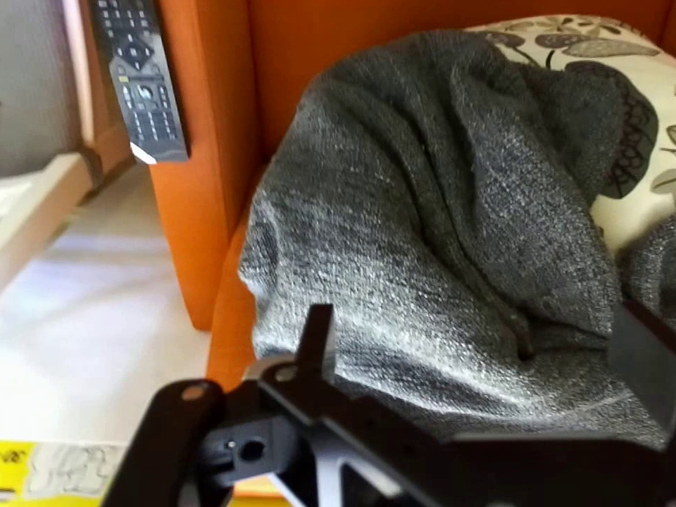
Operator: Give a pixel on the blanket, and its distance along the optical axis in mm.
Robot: x=383, y=233, 359 millimeters
